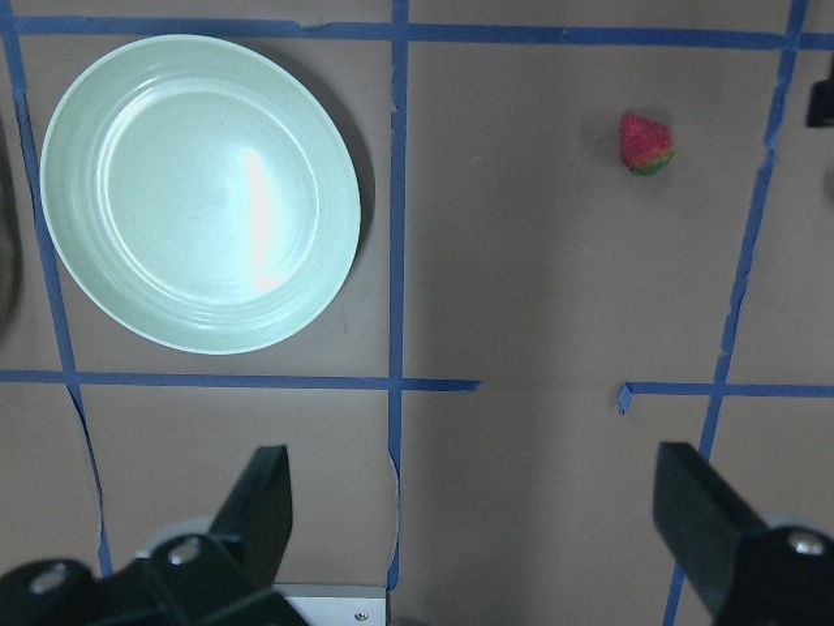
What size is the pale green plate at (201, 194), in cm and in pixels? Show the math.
Real size ≈ 19.7 cm
Edges: (81, 76), (319, 314)
Size in pixels = √((319 - 81)² + (314 - 76)²) = 337 px
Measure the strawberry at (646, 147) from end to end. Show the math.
Real size ≈ 3.3 cm
Edges: (646, 119), (646, 174)
Size in pixels = 174 - 119 = 55 px
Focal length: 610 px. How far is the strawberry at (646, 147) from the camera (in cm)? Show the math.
Depth = focal length × real size / size in pixels = 610 × 3.3 / 55 = 36.6 cm
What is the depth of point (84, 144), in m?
0.38
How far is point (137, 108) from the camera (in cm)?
37.5
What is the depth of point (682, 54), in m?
0.37
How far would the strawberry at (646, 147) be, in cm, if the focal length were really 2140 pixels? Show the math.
Depth = focal length × real size / size in pixels = 2140 × 3.3 / 55 = 128.4 cm
